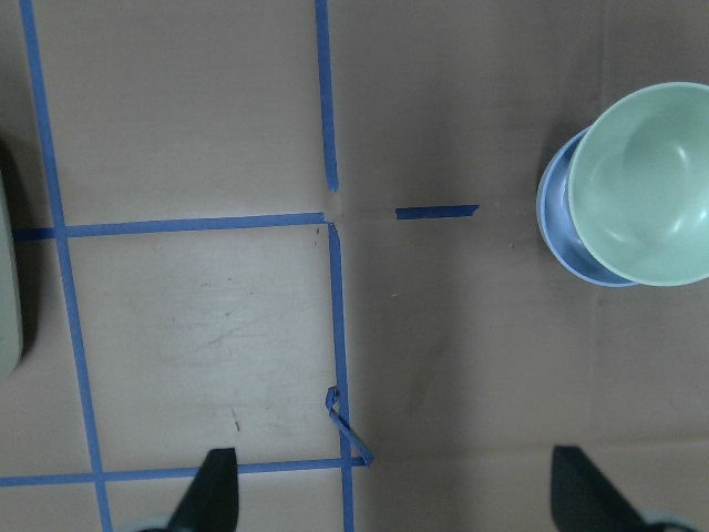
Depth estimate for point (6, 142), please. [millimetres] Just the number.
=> 436
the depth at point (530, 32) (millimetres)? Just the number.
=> 430
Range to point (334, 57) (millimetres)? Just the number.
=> 431
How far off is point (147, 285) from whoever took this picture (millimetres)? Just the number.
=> 463
